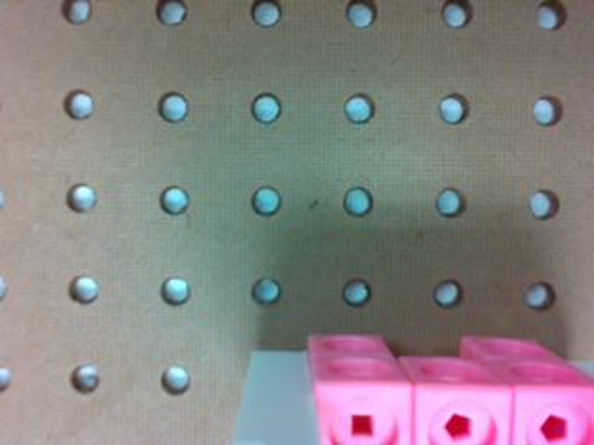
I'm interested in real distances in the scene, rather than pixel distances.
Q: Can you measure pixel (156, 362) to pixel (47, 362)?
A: 3.1 centimeters
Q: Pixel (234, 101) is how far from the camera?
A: 15.5 centimeters
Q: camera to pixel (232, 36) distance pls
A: 15.3 centimeters
